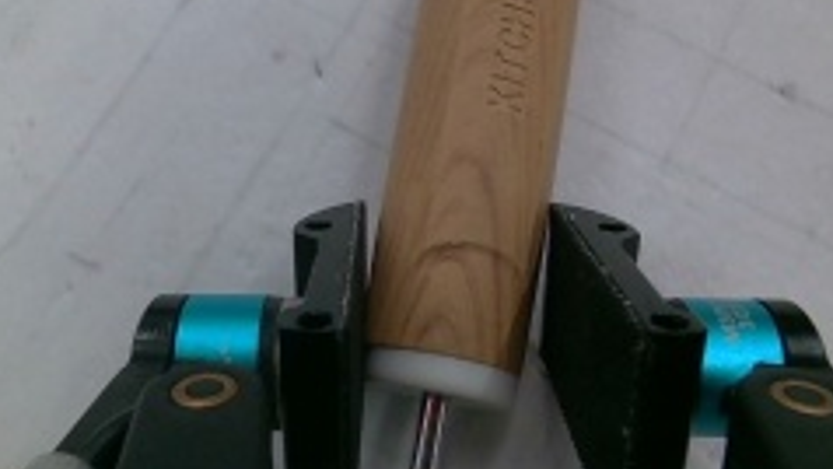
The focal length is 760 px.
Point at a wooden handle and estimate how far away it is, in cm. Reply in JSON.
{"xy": [453, 274], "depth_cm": 8.5}
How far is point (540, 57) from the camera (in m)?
0.10
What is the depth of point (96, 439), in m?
0.07
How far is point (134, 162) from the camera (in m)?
0.12
